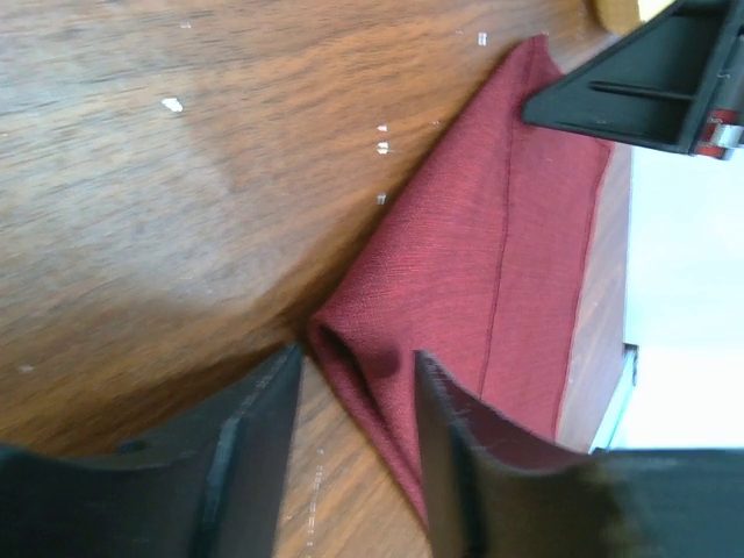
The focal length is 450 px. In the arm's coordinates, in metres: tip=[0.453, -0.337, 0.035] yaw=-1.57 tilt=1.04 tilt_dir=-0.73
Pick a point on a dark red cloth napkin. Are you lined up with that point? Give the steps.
Dark red cloth napkin: at (469, 273)
Where the gripper would land if it went straight down: (330, 350)
Offset right in the picture ≈ 0.106 m
Offset up in the picture ≈ 0.016 m
Picture right, in the arm's axes = (cos(yaw), sin(yaw)) = (cos(-1.57), sin(-1.57)) = (0.001, -1.000)
Picture up, in the arm's axes = (-sin(yaw), cos(yaw)) = (1.000, 0.001)
Move = offset right × picture right + offset up × picture up = 0.106 × (0.001, -1.000) + 0.016 × (1.000, 0.001) = (0.016, -0.106) m
Goal = tip + move = (0.453, -0.337) + (0.016, -0.106) = (0.469, -0.443) m
Length of the move = √(0.016² + (-0.106)²) = 0.107 m
Lined up (within 0.02 m)? 0.107 ≥ 0.02, so no
